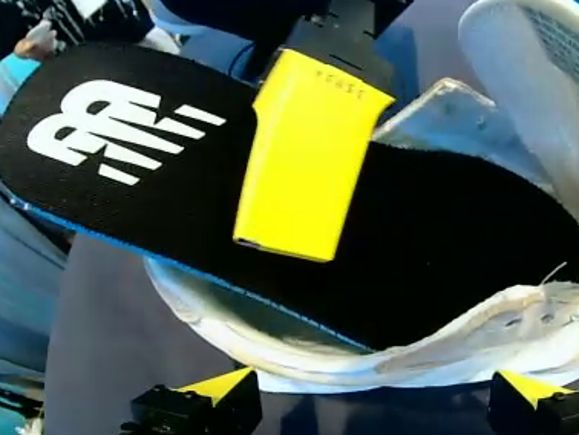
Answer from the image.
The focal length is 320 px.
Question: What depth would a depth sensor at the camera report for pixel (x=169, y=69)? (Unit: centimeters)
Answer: 7.8 centimetres

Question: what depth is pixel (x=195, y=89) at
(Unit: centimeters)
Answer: 7.9 centimetres

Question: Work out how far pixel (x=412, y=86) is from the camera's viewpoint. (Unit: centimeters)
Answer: 27.1 centimetres

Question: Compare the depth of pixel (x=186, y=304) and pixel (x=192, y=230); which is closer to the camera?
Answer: pixel (x=192, y=230)

